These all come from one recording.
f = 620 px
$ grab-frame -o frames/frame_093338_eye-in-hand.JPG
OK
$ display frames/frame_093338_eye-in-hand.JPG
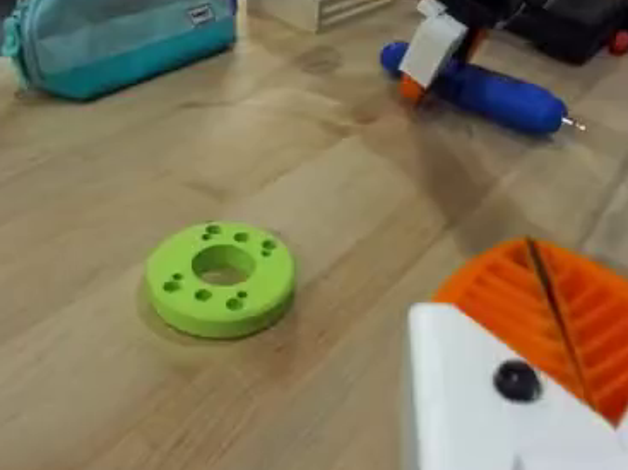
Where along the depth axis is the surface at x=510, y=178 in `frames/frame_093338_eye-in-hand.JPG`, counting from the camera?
21.4 inches.
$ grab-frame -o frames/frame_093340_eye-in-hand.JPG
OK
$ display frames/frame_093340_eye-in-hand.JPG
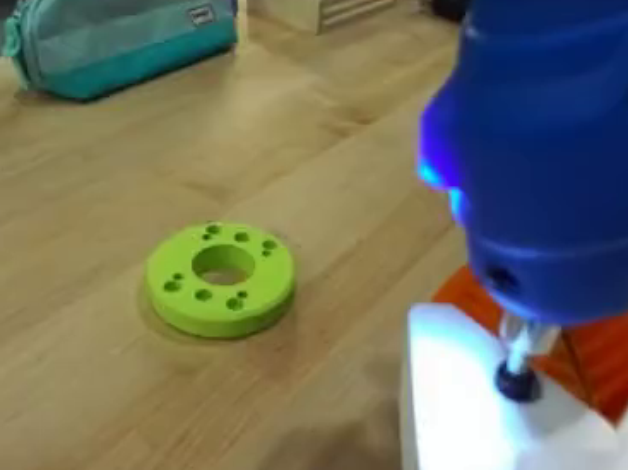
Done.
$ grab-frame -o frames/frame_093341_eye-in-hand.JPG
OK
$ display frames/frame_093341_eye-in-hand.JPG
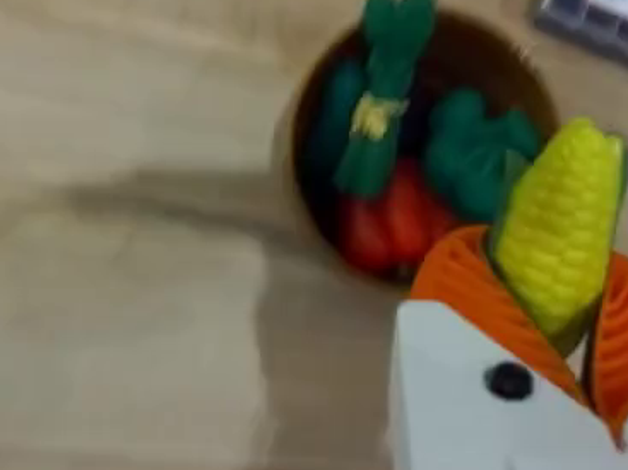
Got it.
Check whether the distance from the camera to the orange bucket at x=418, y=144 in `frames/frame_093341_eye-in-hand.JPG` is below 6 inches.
No.
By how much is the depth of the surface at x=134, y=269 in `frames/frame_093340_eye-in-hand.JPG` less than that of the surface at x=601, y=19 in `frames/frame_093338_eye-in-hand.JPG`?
14.0 inches.
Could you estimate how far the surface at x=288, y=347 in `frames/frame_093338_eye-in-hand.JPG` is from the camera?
14.6 inches.
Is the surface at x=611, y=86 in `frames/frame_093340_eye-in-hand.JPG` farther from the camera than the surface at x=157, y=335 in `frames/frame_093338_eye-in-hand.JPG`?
No.
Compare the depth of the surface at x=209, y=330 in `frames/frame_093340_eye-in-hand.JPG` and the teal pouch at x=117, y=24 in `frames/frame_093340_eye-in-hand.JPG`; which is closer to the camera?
The surface at x=209, y=330 in `frames/frame_093340_eye-in-hand.JPG`.
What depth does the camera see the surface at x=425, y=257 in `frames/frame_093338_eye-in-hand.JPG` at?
17.6 inches.
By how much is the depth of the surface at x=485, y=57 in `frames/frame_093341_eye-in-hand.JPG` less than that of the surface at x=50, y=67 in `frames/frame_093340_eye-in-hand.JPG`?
9.2 inches.
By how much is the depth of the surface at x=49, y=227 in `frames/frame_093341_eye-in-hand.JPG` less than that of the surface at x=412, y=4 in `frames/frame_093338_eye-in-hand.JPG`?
20.8 inches.
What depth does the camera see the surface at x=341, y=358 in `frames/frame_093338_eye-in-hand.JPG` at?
14.4 inches.
